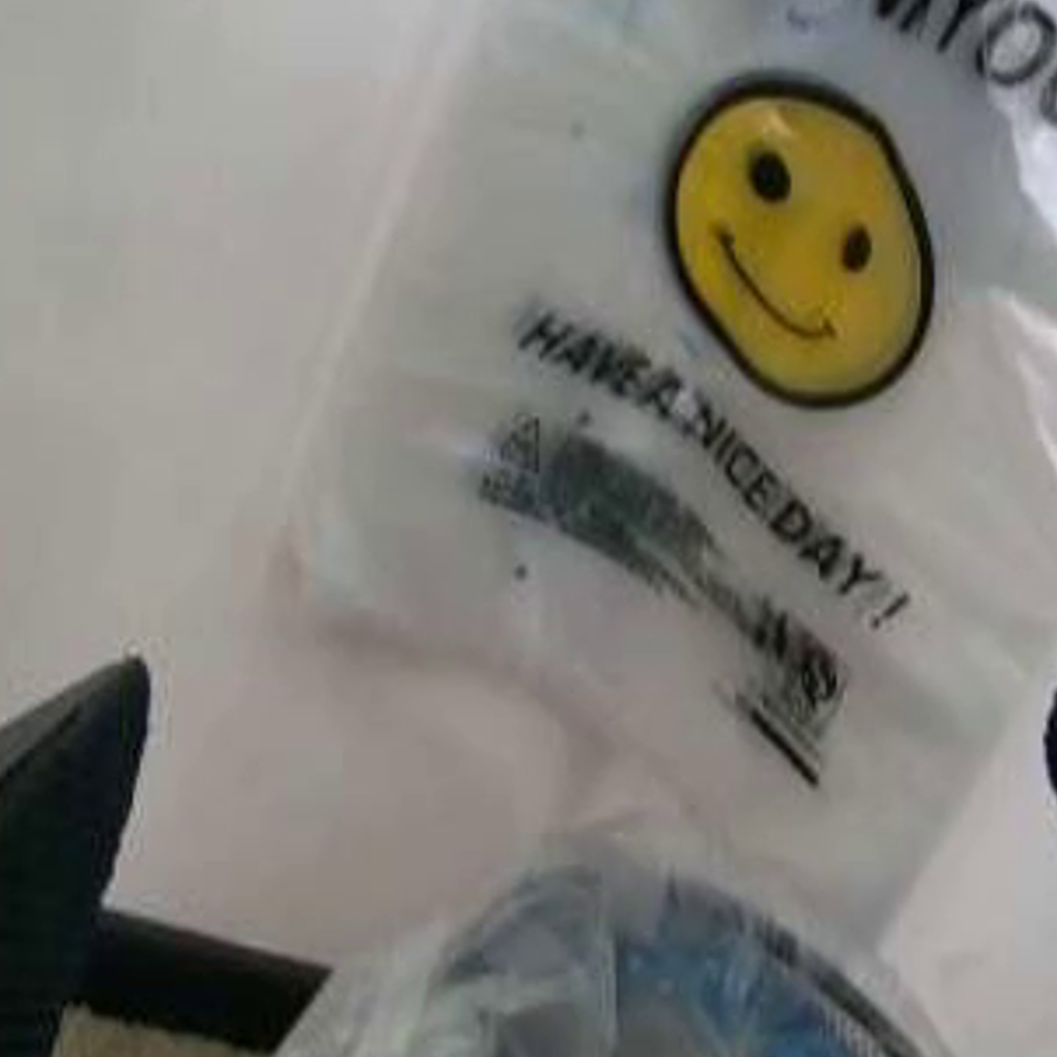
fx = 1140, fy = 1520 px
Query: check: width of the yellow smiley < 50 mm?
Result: No
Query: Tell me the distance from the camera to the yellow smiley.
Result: 462 mm
